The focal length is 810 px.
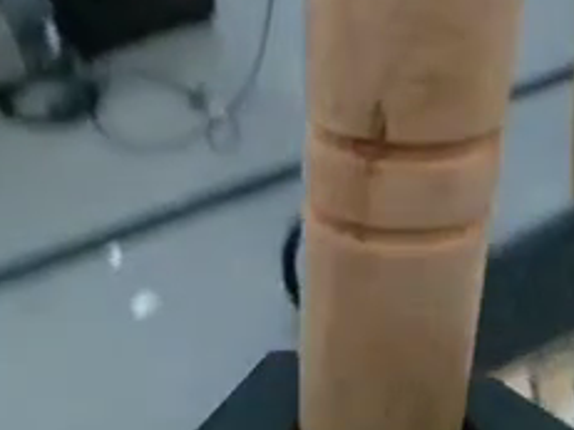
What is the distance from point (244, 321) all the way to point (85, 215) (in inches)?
20.78

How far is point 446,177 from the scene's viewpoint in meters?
0.062

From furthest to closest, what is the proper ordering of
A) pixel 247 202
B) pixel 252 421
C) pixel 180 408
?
pixel 247 202
pixel 180 408
pixel 252 421

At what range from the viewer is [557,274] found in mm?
963

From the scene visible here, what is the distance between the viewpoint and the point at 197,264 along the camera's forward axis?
179.8 centimetres

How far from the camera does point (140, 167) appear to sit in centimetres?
205.4

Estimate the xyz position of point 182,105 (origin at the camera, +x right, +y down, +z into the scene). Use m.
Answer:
(-0.292, -0.304, 2.250)

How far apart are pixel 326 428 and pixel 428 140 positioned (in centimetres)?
3.0

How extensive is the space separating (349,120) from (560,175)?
6.643 ft

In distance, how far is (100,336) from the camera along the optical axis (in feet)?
5.442

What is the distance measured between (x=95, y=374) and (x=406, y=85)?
1613mm

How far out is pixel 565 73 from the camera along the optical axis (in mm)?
2291

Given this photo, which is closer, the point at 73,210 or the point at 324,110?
the point at 324,110

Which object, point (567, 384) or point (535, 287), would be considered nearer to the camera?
point (567, 384)

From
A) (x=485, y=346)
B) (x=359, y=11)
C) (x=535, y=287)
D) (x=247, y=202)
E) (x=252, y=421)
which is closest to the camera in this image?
(x=359, y=11)

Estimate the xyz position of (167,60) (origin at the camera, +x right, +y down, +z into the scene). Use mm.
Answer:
(-359, -460, 2418)

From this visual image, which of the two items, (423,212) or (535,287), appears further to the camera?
(535,287)

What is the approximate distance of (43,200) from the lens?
198.1 centimetres

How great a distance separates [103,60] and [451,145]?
248.3cm

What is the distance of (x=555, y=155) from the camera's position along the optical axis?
2030 mm

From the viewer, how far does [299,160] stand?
205.3cm

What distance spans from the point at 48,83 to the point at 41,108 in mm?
124

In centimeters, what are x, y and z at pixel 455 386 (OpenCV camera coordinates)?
(1.5, 1.6, 7.3)
